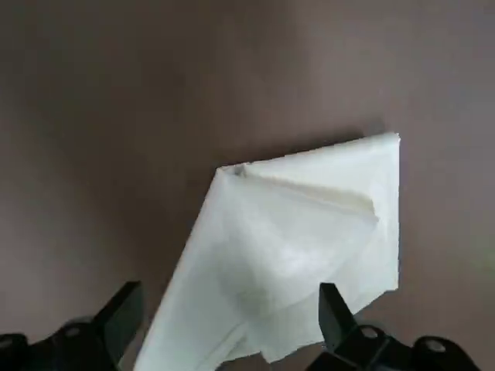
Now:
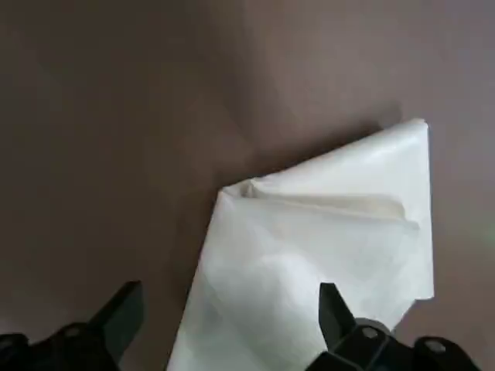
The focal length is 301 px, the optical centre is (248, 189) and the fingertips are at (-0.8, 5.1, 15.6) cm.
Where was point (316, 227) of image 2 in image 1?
[295, 208]
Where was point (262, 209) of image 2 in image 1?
[251, 187]
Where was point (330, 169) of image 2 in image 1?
[313, 164]
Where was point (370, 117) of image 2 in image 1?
[354, 125]
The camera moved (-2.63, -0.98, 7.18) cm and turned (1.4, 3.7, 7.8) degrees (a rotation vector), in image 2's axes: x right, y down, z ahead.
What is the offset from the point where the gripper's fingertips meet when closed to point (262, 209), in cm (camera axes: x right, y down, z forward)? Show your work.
In image 1: (251, 187)
Lens distortion: small
With the camera's turn undone = (251, 187) rotated by (-1.4, -3.7, -7.8) degrees = (232, 195)
Shift in x = 232 - 262 = -30 px
Pixels from centre = 232 - 248 = -16 px
Depth = (focal length * move right - pixels from centre * move ahead) / shift = (301 * (-2.63) - (-16) * 7.18) / (-30) = (-791.63 - (-114.88)) / (-30) = -676.75 / (-30) = 22.6 cm
Right of the camera = (x - centre x) * depth / focal length = (262 - 248) * 22.6 / 301 = 1.1 cm
Down from the camera = (y - centre y) * depth / focal length = (209 - 189) * 22.6 / 301 = 1.5 cm
From the fingertips = (right, down, depth) - fingertips = (1.1, 1.5, 22.6) - (-0.8, 5.1, 15.6) = (1.9, -3.6, 7.0) cm
Would the fingertips close on that exact spot? no
